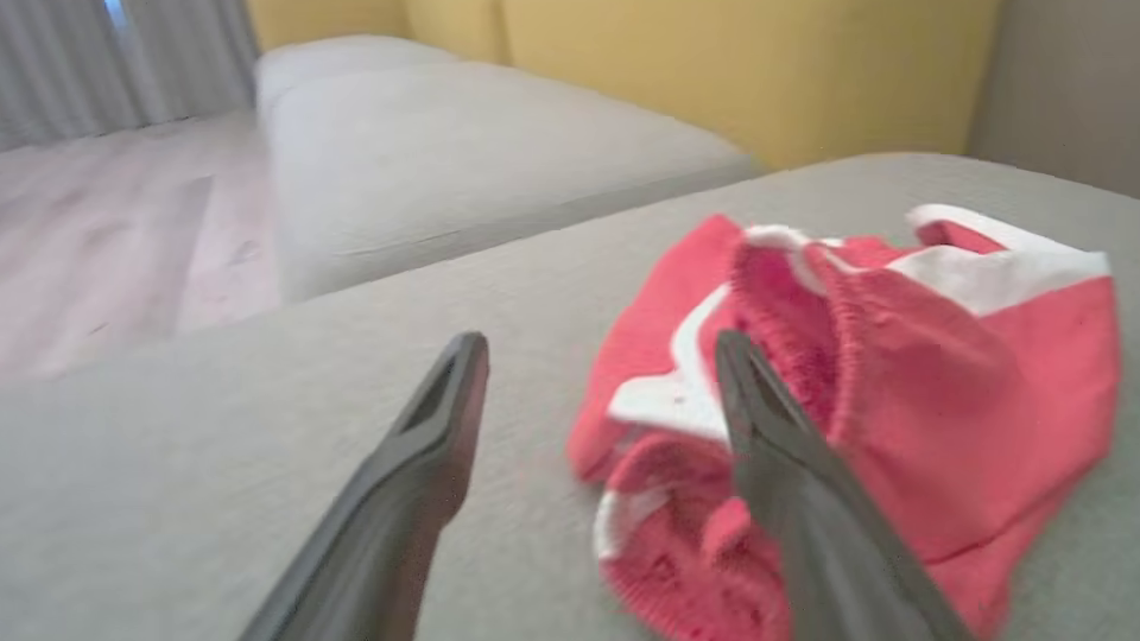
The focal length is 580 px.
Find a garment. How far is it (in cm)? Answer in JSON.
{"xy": [938, 341], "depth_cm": 17.3}
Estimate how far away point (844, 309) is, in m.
0.151
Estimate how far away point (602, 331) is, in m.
0.291
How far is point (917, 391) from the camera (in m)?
0.170
